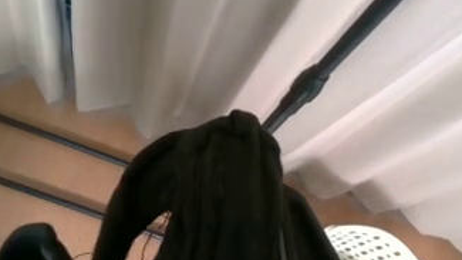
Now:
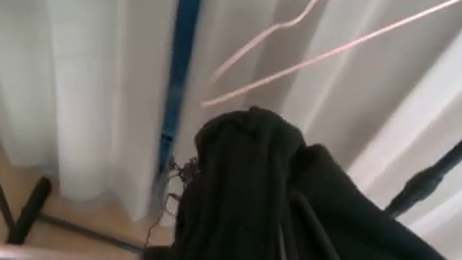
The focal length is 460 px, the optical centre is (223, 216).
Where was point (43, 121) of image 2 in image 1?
out of view
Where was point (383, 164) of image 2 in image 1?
[302, 53]
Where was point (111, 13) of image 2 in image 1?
out of view
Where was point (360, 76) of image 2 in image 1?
out of view
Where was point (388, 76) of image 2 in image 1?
out of view
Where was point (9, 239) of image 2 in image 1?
out of view
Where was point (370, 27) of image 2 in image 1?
out of view
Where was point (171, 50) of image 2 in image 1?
out of view
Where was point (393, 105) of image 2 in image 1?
out of view
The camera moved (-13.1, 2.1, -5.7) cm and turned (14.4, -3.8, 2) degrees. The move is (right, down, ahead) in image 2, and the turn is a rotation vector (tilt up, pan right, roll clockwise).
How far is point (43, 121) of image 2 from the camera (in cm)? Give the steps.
Match in image 1: out of view, so can't triangulate
Depth: about 111.7 cm
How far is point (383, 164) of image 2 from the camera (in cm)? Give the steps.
Match in image 1: (302, 53)
Lens distortion: small
With the camera's turn undone = (302, 53) rotated by (-14.4, 3.8, -2) degrees = (325, 171)
Parallax in x = 325 - 383 = -58 px
Pixels from centre = 325 - 223 = 102 px
Depth = (focal length * move right - pixels from centre * move ahead) / parallax = (460 * (-13.1) - 102 * (-5.7)) / (-58) = (-6026 - (-581.4)) / (-58) = -5444.6 / (-58) = 93.9 cm
